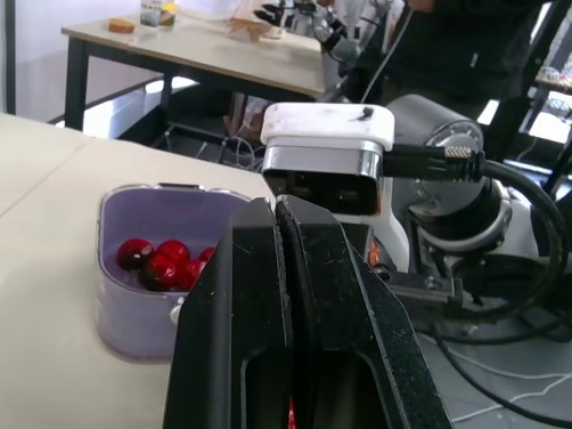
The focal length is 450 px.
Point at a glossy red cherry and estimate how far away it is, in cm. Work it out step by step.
Pixel: (136, 251)
Edges: (123, 267), (144, 240)
Size in the image = √((144 - 123)² + (267 - 240)²) = 34 px
Physical size ≈ 2.8 cm
Distance = focal length × physical size / size in the image = 450 × 2.8 / 34 = 37.1 cm
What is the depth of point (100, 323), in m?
0.319
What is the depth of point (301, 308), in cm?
6.3
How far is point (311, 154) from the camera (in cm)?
15.3
